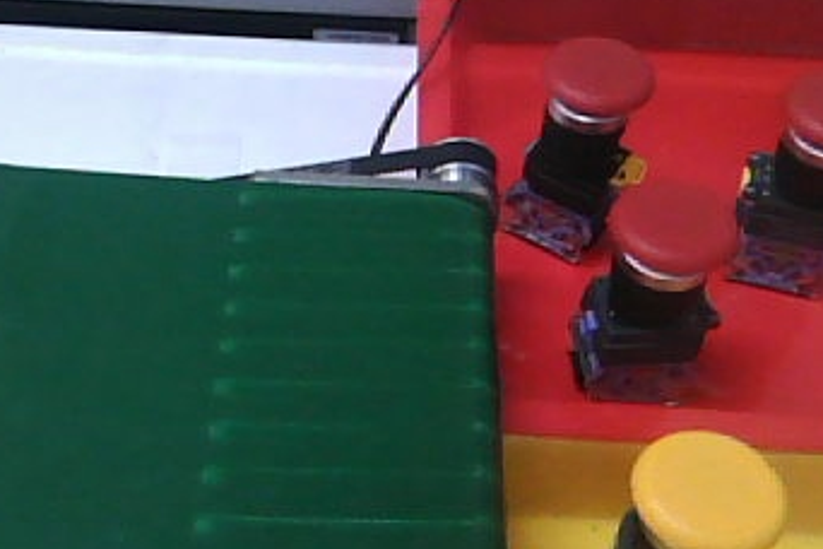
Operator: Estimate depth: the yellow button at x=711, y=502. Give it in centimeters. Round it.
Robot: I'd estimate 30 centimeters.
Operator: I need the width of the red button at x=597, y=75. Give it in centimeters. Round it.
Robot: Probably around 4 centimeters.
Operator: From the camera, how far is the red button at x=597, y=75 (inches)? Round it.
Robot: Its depth is about 16 inches.
